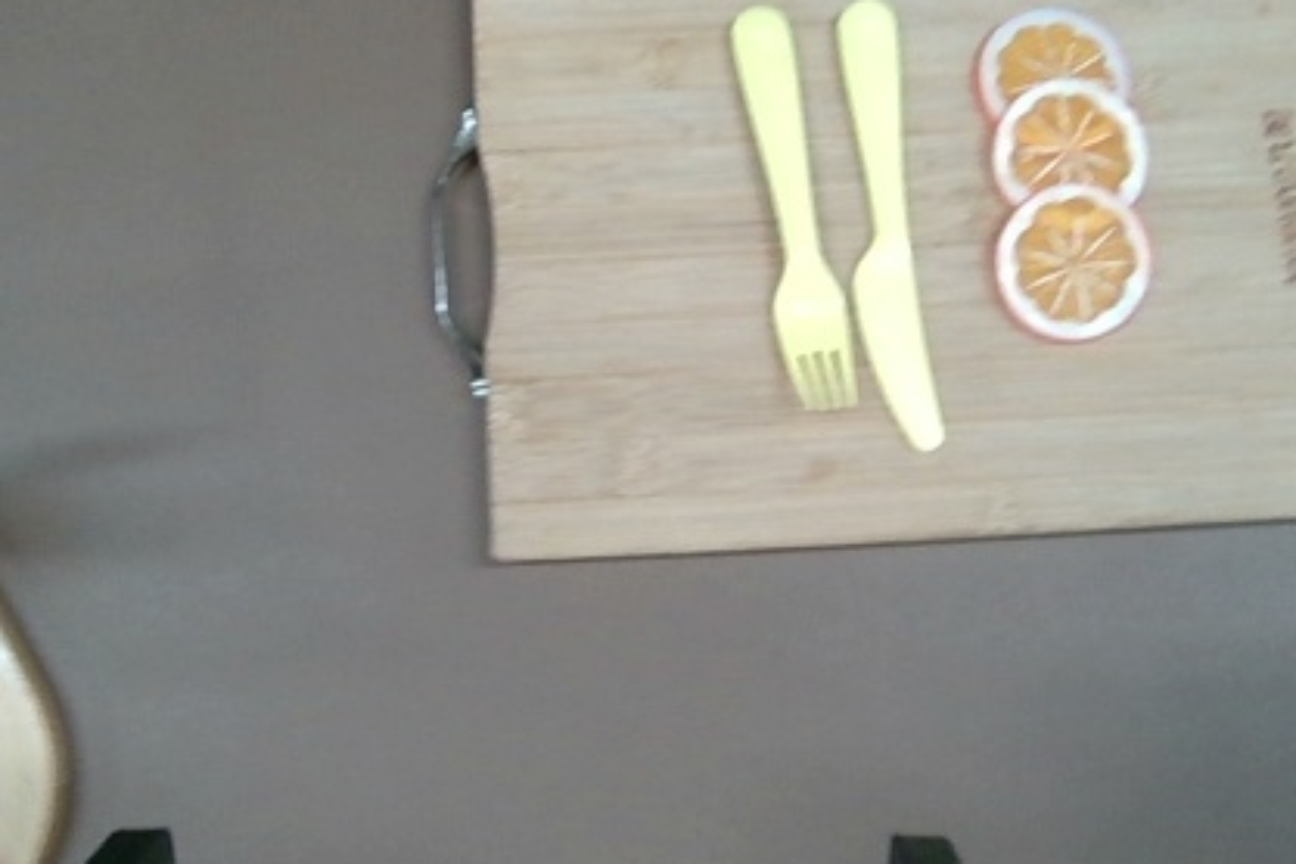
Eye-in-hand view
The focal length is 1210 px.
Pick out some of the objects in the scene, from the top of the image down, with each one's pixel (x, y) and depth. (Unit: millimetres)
orange slice: [1033, 48], 456 mm
orange slice: [1067, 132], 447 mm
orange slice: [1073, 262], 442 mm
yellow knife: [884, 290], 443 mm
yellow fork: [809, 312], 441 mm

